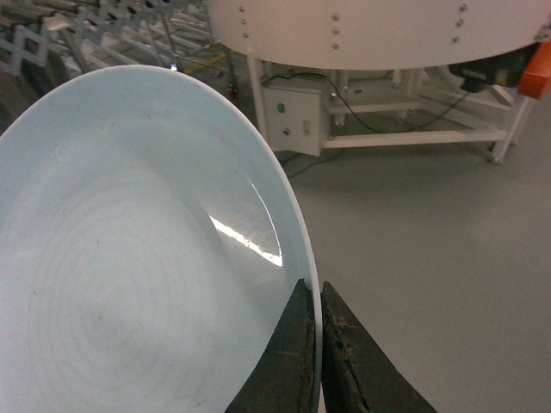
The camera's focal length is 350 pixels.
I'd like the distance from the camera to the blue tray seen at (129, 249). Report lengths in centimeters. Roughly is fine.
approx. 13 centimetres
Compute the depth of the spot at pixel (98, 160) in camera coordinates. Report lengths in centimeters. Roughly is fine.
approx. 14 centimetres
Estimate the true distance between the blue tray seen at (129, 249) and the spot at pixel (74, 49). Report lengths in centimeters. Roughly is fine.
approx. 189 centimetres
